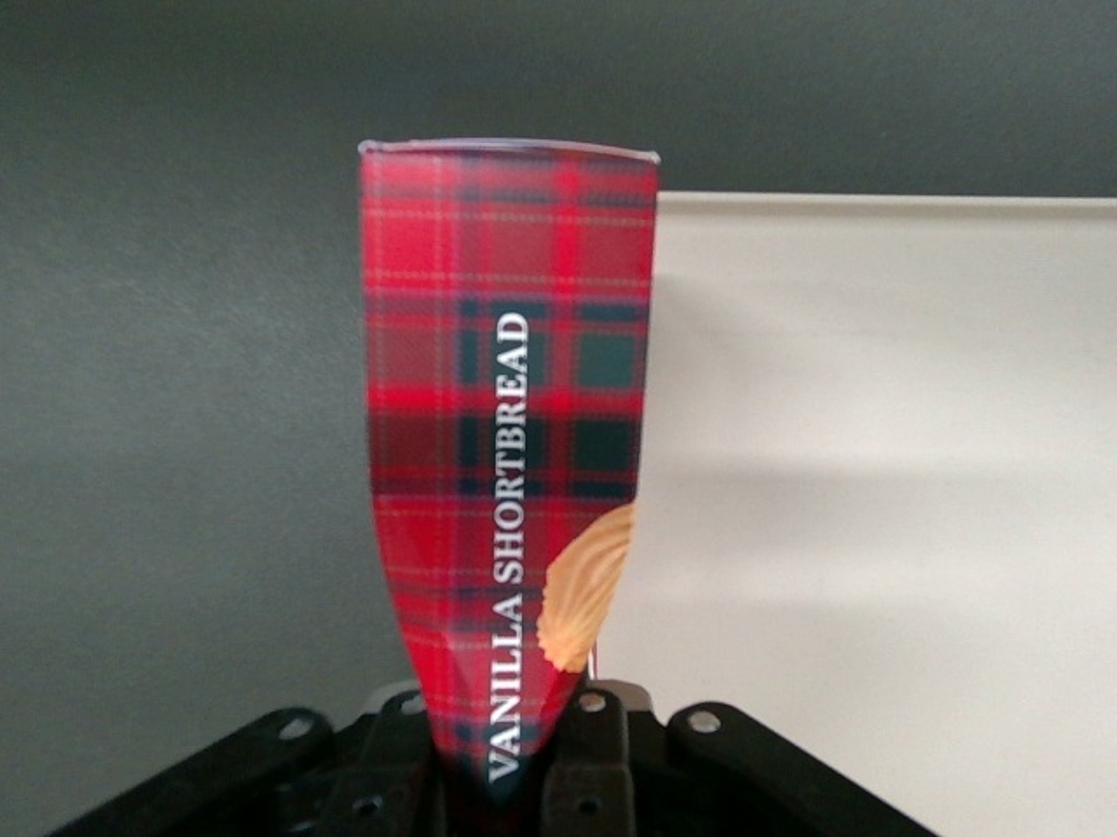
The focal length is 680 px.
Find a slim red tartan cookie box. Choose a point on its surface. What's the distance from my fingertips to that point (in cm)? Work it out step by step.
Where the fingertips would meet: at (513, 644), depth ≈ 16.3 cm
Slim red tartan cookie box: at (510, 248), depth ≈ 9.4 cm
Forward = object depth - fingertip depth = 9.4 - 16.3 = -6.9 cm
Right of the fingertips ≈ 0.5 cm
Down from the fingertips ≈ -7.7 cm
Straight-line distance = √(forward² + right² + down²) = √((-6.9)² + 0.5² + (-7.7)²) = 10.4 cm
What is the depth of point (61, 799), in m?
0.24
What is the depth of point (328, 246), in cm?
23.8
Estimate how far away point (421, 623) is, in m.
0.10
